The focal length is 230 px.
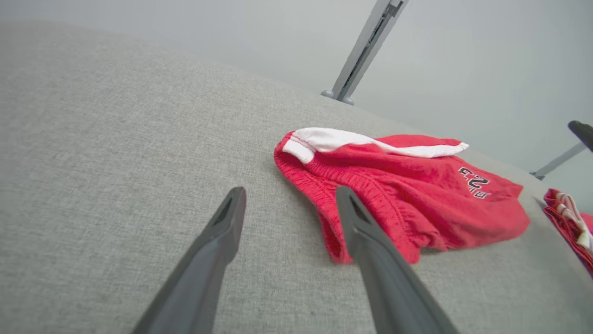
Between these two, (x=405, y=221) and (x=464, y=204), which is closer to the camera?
(x=405, y=221)

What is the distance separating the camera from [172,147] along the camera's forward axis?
183 millimetres

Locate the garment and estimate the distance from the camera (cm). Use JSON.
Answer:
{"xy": [398, 199], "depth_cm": 16.8}

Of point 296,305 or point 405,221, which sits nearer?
point 296,305

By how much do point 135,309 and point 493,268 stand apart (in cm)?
29.7

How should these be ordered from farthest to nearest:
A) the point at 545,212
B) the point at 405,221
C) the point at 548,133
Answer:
the point at 548,133, the point at 545,212, the point at 405,221

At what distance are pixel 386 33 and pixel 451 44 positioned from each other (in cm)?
19.1

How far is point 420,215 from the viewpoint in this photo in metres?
0.17

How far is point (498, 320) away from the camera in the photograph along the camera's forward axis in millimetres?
181

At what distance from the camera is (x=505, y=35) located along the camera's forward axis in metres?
0.58

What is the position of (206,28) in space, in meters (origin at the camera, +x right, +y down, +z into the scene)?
(-0.232, -0.385, 0.573)

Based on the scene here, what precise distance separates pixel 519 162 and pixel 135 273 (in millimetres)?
1323

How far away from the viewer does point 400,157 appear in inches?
7.51

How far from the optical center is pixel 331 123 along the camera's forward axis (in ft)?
0.98

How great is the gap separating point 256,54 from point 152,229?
2.005 feet

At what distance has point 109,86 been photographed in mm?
208

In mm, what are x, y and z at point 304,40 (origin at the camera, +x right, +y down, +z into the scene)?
(20, -364, 597)

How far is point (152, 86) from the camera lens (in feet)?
0.75
